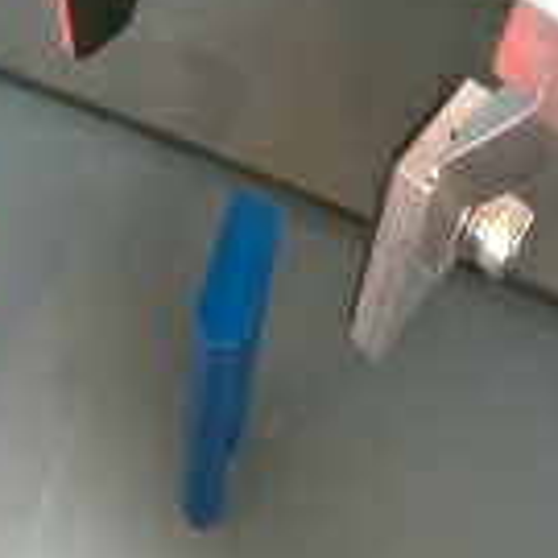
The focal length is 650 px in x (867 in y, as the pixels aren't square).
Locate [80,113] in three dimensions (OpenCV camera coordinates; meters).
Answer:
(-0.102, -0.064, 0.322)

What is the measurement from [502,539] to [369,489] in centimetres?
5.2

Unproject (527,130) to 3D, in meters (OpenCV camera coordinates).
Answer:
(0.036, -0.016, 0.098)

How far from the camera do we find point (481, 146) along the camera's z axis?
0.104 meters

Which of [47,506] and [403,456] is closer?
[47,506]

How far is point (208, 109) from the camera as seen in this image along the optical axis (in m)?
0.310

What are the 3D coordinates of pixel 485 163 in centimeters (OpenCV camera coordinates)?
(3.2, -1.3, 10.4)

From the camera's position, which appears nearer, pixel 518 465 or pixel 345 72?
pixel 518 465

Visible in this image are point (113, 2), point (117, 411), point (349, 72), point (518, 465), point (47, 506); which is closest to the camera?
point (113, 2)

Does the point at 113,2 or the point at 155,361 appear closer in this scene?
the point at 113,2

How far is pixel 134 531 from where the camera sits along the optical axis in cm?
23.6

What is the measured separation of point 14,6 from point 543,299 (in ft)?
0.913

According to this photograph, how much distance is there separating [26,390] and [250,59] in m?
0.152

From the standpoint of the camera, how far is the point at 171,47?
307 mm

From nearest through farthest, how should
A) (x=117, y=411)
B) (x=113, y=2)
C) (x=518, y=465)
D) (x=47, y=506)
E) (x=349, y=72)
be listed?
1. (x=113, y=2)
2. (x=47, y=506)
3. (x=117, y=411)
4. (x=518, y=465)
5. (x=349, y=72)

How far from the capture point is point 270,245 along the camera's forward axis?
0.177 meters

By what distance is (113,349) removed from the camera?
267 mm

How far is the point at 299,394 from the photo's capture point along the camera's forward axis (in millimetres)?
273

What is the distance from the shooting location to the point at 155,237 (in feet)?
0.970

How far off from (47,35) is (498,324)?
0.240 meters

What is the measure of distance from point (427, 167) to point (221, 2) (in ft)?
0.702

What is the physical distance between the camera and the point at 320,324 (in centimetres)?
29.0

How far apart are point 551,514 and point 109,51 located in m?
0.248
